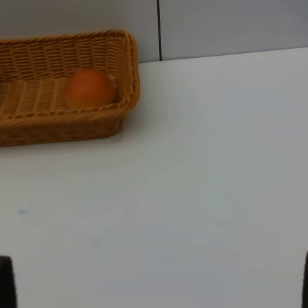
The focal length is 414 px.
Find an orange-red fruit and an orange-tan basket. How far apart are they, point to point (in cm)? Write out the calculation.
Orange-red fruit: at (89, 87), depth ~ 54.1 cm
Orange-tan basket: at (29, 127), depth ~ 50.5 cm
Gap across the image ~ 8.8 cm
Depth gap = 54.1 - 50.5 = 3.6 cm
Straight-line distance = sqrt(gap across the image**2 + depth gap**2) = sqrt(8.8**2 + 3.6**2) = 9.5 cm
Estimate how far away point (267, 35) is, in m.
0.656
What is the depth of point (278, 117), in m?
0.560
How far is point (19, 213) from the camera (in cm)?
48.0
